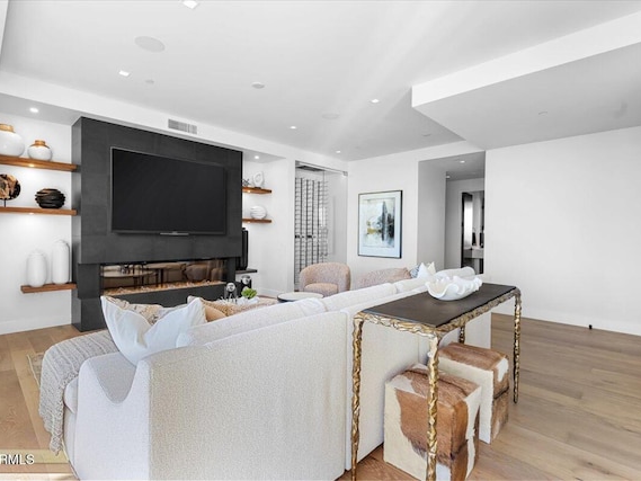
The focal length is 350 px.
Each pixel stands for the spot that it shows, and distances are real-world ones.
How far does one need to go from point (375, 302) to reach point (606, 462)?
1.47 metres

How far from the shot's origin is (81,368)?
1475 mm

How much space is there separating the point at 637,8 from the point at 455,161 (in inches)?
158

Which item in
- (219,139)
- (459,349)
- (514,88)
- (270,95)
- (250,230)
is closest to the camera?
(459,349)

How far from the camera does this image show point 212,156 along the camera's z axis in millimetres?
5266

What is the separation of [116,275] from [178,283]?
0.87m

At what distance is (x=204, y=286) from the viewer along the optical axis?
16.9 feet

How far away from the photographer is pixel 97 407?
133 centimetres

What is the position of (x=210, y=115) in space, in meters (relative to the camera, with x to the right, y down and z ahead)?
(-1.47, -1.66, 4.59)

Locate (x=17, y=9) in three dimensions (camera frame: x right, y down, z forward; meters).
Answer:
(-2.18, -1.66, 2.44)

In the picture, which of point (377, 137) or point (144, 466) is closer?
point (144, 466)

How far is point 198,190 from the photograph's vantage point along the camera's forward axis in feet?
16.8

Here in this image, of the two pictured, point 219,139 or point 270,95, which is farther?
point 219,139

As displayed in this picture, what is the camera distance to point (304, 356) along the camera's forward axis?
1.45 metres

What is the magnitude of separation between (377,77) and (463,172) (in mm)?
4801

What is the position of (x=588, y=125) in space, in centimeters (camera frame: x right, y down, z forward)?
(323, -139, 426)

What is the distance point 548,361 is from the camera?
11.0 feet

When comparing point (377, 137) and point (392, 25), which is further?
point (377, 137)

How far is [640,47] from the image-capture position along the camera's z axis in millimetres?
2532

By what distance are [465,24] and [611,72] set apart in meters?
1.37

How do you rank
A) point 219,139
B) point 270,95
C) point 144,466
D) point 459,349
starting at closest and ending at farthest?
1. point 144,466
2. point 459,349
3. point 270,95
4. point 219,139

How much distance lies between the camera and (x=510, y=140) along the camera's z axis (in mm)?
4928

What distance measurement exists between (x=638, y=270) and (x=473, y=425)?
408cm
